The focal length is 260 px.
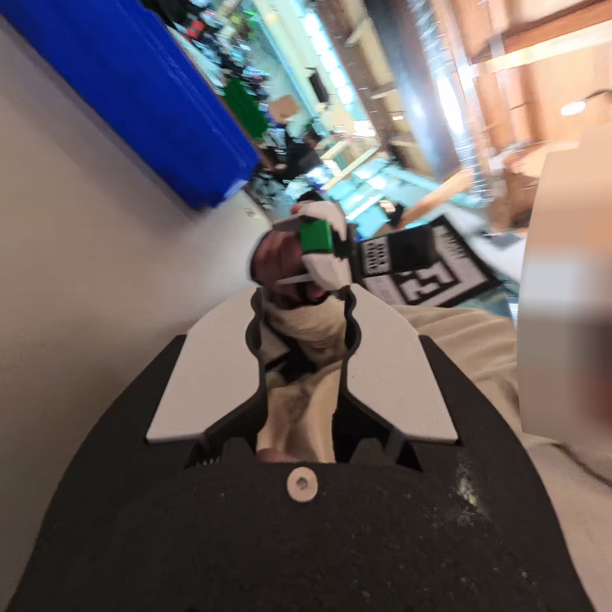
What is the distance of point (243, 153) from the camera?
50.1cm

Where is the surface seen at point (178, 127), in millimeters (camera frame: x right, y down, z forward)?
(-155, -216, 311)

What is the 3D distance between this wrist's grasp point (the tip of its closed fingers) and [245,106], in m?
1.706

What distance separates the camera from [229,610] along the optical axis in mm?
36

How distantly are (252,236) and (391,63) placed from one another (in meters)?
4.251

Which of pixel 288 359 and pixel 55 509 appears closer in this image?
pixel 55 509

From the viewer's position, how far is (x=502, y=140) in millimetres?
3573

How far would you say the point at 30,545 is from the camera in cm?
10.4

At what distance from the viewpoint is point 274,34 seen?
14.349 ft

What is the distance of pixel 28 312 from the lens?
0.478ft

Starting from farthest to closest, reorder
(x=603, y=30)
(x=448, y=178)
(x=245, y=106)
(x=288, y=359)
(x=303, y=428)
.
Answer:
(x=448, y=178) > (x=603, y=30) > (x=245, y=106) > (x=288, y=359) > (x=303, y=428)

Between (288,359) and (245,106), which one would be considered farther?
(245,106)

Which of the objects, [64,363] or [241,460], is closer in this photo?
[241,460]

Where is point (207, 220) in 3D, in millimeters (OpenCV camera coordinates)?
(-153, -133, 399)

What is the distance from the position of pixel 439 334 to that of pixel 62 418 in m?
0.460

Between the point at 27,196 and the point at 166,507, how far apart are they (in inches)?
9.74

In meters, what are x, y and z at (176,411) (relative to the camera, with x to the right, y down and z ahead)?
(-0.033, 0.027, 0.066)

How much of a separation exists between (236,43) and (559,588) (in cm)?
622.4

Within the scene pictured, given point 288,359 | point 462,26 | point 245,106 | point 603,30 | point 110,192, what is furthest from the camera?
point 462,26

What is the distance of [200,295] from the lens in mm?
282

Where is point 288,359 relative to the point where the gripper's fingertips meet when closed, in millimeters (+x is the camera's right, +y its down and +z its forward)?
(-35, 121, 398)

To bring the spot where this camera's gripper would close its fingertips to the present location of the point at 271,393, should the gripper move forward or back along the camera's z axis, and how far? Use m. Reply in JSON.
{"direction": "forward", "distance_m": 0.289}

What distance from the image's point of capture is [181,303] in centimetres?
25.0

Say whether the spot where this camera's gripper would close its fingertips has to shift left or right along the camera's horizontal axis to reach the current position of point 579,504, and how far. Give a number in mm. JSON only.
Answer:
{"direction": "right", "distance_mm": 248}

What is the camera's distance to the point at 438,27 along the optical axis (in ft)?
8.665

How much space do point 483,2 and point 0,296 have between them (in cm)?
460.6

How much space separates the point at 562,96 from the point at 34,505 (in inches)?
178.38
